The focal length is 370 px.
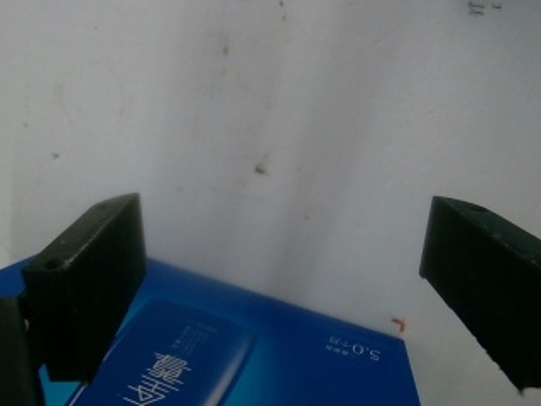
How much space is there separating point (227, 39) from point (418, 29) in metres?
0.108

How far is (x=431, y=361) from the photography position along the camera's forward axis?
246mm

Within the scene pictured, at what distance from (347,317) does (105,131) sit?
0.686ft

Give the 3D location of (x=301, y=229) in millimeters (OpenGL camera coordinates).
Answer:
(20, -17, -240)

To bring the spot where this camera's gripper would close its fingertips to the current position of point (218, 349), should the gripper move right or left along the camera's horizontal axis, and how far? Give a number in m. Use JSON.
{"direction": "left", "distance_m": 0.029}

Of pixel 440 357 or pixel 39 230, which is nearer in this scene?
pixel 440 357

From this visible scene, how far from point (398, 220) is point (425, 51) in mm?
96

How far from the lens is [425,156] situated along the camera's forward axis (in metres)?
0.217

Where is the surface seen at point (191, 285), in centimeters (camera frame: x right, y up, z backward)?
(-5.3, -5.5, -24.3)

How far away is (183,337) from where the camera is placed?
0.617 feet

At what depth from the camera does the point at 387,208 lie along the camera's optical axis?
0.228m

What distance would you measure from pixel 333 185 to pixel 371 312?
88 millimetres

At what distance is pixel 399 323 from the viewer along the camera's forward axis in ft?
0.799

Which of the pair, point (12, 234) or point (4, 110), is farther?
point (12, 234)

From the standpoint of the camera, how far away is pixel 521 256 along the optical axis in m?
0.073

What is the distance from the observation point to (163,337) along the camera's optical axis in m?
0.184

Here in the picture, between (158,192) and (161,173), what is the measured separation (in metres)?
0.014

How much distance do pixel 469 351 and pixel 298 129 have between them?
6.97 inches

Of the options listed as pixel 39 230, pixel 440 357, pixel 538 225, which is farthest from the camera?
pixel 39 230

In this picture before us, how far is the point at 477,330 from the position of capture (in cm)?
8.7

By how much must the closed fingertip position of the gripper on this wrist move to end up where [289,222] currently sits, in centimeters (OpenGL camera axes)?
(1.0, -0.5, -12.6)

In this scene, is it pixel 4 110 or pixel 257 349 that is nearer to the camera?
pixel 257 349

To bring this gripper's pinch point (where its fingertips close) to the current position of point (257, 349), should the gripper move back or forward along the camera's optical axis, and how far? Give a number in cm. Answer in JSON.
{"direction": "forward", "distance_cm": 8.2}

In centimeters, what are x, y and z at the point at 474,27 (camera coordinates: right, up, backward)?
(10.7, 9.2, -19.9)

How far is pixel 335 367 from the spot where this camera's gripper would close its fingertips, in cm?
12.2

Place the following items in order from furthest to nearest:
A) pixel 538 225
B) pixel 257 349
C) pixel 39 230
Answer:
1. pixel 39 230
2. pixel 538 225
3. pixel 257 349

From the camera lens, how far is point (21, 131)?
263mm
